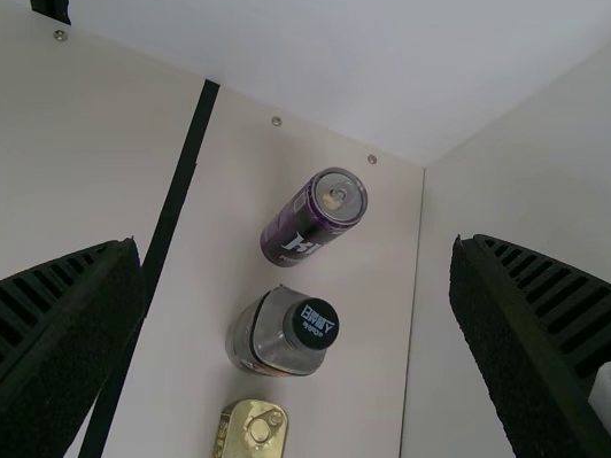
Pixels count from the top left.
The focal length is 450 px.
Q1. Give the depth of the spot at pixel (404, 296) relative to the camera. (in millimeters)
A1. 566 mm

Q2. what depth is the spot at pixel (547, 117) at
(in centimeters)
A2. 43.9 cm

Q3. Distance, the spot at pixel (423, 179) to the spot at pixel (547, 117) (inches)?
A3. 8.5 in

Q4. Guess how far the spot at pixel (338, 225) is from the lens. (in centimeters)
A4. 39.0 cm

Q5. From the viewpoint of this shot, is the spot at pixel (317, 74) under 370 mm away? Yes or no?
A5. no

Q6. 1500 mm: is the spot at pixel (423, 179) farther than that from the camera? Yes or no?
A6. no

